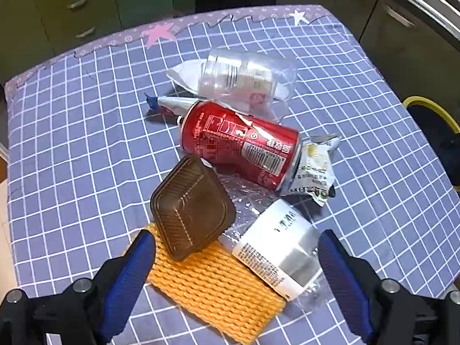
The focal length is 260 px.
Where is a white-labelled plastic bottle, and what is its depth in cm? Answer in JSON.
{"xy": [281, 250], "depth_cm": 18.7}
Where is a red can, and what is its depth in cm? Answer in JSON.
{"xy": [243, 143], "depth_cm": 22.3}
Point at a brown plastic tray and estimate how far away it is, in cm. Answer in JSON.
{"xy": [191, 214], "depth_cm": 20.0}
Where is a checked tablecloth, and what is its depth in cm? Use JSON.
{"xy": [71, 145], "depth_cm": 26.8}
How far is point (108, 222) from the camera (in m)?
0.234
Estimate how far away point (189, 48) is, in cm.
35.6
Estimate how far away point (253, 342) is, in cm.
19.5
